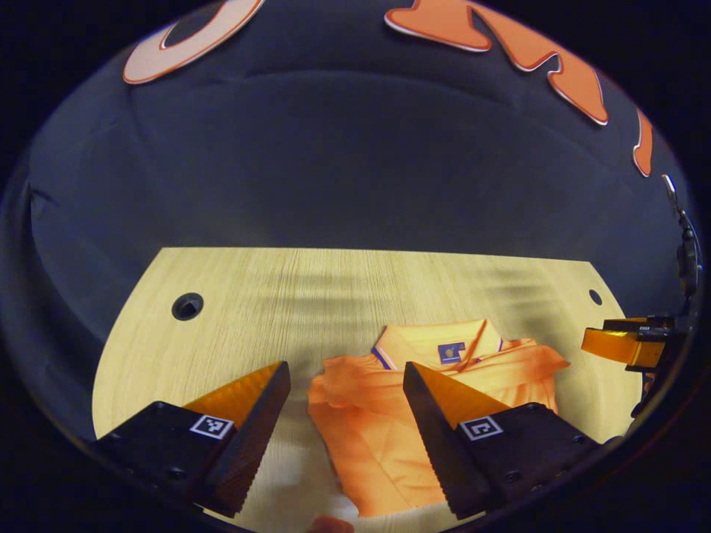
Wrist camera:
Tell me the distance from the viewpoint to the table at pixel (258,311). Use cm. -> 30.6
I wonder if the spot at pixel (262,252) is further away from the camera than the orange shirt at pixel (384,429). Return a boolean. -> True
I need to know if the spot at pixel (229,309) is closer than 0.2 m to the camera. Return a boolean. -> False
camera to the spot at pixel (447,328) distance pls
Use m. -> 0.294
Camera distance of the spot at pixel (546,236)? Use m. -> 0.378
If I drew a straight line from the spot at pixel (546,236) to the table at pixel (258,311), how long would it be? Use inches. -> 22.4
